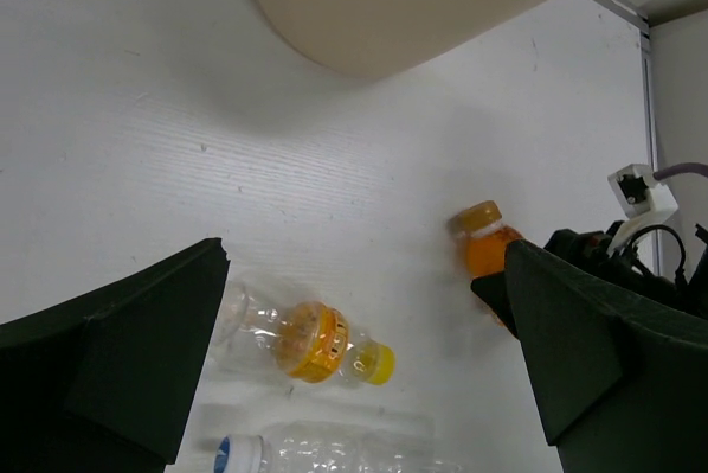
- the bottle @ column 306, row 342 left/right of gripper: left
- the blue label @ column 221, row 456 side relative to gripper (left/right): left
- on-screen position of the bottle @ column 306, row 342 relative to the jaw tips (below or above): below
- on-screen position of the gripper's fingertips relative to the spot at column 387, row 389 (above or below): above
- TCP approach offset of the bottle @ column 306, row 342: 2 in
